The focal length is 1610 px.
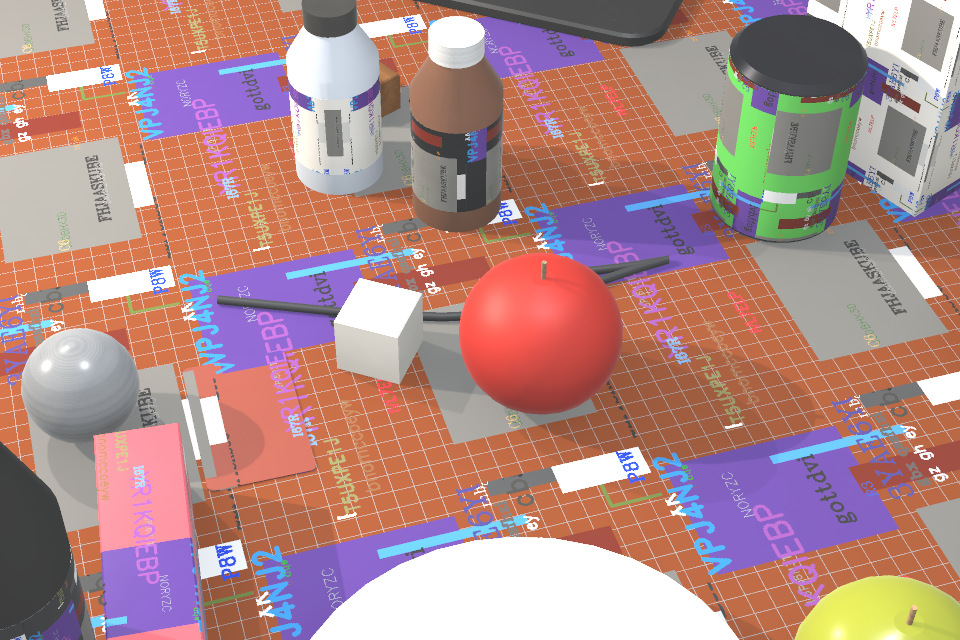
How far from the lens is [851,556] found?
75.7 centimetres

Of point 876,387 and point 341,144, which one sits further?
point 341,144

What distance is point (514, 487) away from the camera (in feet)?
2.579

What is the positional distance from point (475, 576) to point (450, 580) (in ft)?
0.038

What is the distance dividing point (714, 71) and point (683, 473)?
1.124 feet

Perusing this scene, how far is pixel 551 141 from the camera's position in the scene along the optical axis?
3.225ft

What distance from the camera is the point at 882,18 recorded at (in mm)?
884

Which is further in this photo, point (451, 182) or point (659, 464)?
point (451, 182)

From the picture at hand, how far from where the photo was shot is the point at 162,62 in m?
1.039

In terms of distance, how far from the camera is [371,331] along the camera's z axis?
0.814m

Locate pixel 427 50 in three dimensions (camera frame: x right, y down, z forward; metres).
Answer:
(-0.034, -0.176, 1.051)

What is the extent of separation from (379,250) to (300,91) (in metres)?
0.099

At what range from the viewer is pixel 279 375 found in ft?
2.749

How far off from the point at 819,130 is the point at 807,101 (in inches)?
0.87

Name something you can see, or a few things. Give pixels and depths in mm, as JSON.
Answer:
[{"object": "cube", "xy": [379, 330], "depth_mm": 814}, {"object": "ball", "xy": [80, 385], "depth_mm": 766}]

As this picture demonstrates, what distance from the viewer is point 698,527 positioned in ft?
2.523

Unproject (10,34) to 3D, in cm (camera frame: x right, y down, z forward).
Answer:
(-30.9, -18.8, 106.0)

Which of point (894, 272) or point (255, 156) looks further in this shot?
point (255, 156)
